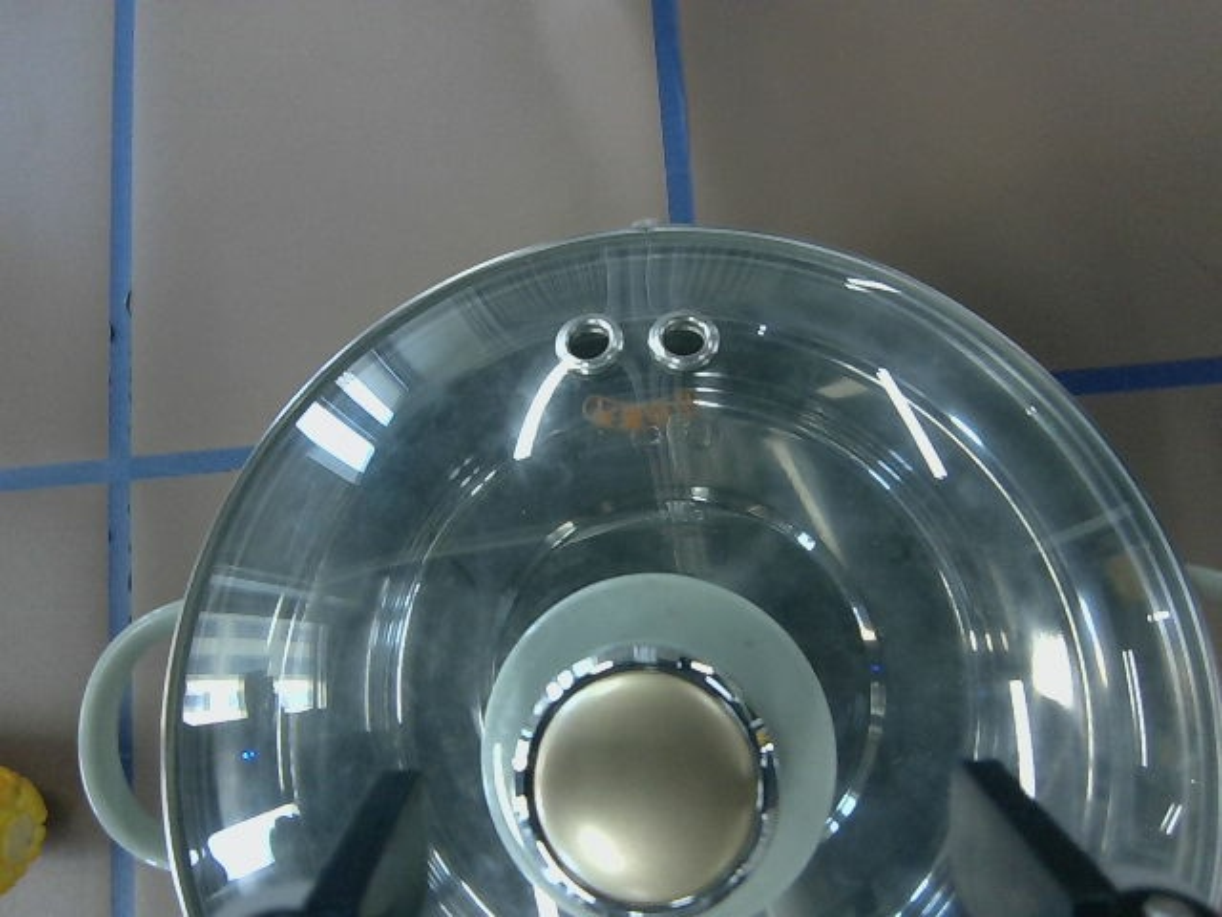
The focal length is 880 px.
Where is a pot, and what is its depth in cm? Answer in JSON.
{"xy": [634, 583], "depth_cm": 16.7}
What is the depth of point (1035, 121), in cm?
34.9
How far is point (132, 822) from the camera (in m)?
0.23
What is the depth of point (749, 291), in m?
0.21
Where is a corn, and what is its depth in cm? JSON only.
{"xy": [23, 810], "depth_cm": 33.8}
